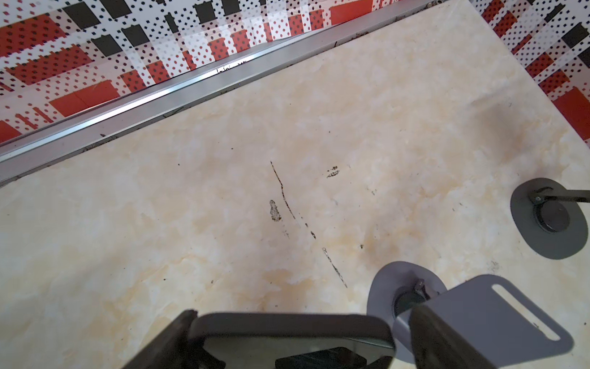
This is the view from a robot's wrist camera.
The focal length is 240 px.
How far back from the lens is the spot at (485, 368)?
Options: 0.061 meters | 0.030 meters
0.061 meters
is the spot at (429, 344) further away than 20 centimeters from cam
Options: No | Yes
No
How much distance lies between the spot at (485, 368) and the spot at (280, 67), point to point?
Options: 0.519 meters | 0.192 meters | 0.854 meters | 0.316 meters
0.316 meters
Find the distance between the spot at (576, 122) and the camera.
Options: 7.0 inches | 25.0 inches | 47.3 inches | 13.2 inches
13.2 inches
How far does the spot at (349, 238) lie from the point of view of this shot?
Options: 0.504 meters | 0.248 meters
0.248 meters
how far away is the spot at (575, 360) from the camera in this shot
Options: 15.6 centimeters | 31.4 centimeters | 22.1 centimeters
22.1 centimeters
